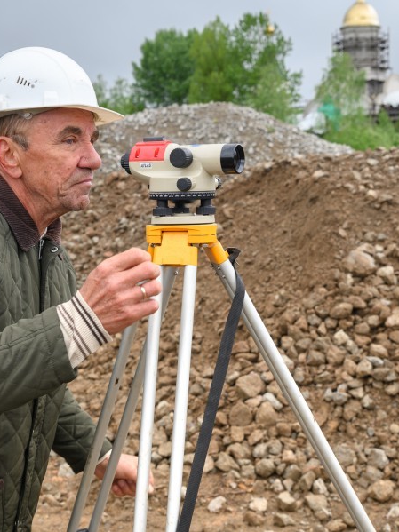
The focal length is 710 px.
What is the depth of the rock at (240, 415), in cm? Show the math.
Edge pixels: (228, 414), (253, 414)
Physical size ≈ 17.1 cm
Apparent size = 253 − 228 = 25 px
Depth = focal length × physical size / apparent size = 710 × 17.1 / 25 = 485.6 cm
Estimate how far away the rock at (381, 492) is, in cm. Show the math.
Edge pixels: (367, 490), (394, 490)
Physical size ≈ 16.4 cm
Apparent size = 394 − 367 = 27 px
Depth = focal length × physical size / apparent size = 710 × 16.4 / 27 = 431.3 cm
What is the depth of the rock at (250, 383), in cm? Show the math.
Edge pixels: (237, 392), (263, 380)
Physical size ≈ 20.3 cm
Apparent size = √((263 − 237)² + (392 − 380)²) = 29 px
Depth = focal length × physical size / apparent size = 710 × 20.3 / 29 = 497.0 cm
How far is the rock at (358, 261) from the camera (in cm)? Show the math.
Edge pixels: (347, 255), (373, 273)
Physical size ≈ 25.2 cm
Apparent size = √((373 − 347)² + (273 − 255)²) = 32 px
Depth = focal length × physical size / apparent size = 710 × 25.2 / 32 = 559.1 cm
